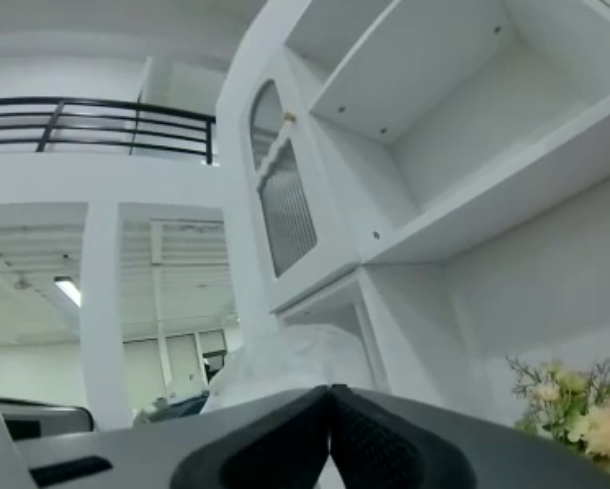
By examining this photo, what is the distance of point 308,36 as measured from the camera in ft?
1.798

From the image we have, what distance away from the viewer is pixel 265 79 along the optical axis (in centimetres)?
61.1

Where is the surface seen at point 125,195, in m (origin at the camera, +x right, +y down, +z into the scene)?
(-1.270, -0.356, 1.566)

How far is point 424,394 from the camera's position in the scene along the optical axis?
283mm

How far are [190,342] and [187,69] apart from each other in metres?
5.324

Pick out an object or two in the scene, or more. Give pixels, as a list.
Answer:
- pack [287, 354]

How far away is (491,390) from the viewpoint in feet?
1.119

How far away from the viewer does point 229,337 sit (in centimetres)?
556.6

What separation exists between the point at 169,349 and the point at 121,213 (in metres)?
4.610

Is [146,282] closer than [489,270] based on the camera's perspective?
No

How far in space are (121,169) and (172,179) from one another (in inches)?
15.23

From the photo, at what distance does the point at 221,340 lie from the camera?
18.349 feet

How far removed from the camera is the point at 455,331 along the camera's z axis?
390mm

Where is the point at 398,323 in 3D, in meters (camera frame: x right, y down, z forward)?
(0.129, 0.110, 0.317)

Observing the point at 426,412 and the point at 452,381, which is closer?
the point at 426,412

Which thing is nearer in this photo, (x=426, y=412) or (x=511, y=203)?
(x=426, y=412)

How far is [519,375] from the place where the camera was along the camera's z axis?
0.221m

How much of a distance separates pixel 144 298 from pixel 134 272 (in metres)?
1.020
